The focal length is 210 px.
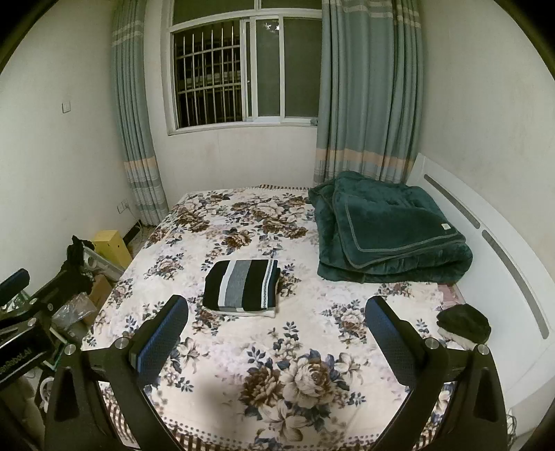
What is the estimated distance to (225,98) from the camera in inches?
62.06

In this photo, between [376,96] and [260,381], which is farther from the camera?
[376,96]

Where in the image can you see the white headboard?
[503,264]

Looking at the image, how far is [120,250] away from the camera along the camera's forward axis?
1.46 m

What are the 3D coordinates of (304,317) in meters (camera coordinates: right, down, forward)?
(0.106, 0.329, 0.792)

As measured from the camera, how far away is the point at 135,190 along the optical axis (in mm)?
1807

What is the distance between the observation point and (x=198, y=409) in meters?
0.47

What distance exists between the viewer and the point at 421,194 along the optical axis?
121.0 cm

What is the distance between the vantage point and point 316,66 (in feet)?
4.22

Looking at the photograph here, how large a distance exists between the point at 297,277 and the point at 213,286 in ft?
1.25

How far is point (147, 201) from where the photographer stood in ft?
6.11

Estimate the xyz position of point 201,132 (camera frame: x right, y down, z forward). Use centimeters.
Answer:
(-65.3, -87.5, 160.8)

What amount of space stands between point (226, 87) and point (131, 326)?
189.2cm

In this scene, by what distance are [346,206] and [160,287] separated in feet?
3.08

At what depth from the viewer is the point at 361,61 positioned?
42.82 inches

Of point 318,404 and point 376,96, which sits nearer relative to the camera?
point 318,404

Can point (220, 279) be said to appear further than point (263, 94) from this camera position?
No

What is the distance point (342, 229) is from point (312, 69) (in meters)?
1.37
